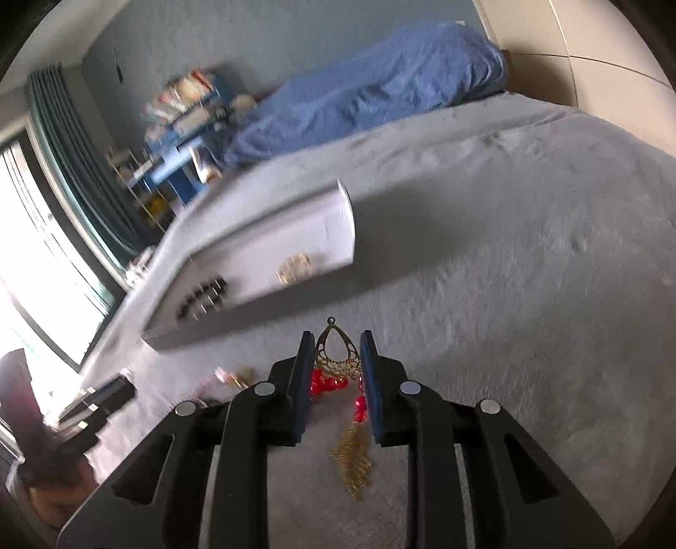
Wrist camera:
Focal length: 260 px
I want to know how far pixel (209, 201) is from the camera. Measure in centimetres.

79.4 cm.

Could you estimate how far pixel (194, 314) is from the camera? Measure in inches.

12.2 in.

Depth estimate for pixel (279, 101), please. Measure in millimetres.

1064 mm.

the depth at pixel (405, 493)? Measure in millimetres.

94 mm.

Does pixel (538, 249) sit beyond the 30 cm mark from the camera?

Nope.

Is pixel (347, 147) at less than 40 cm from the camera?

Nope.

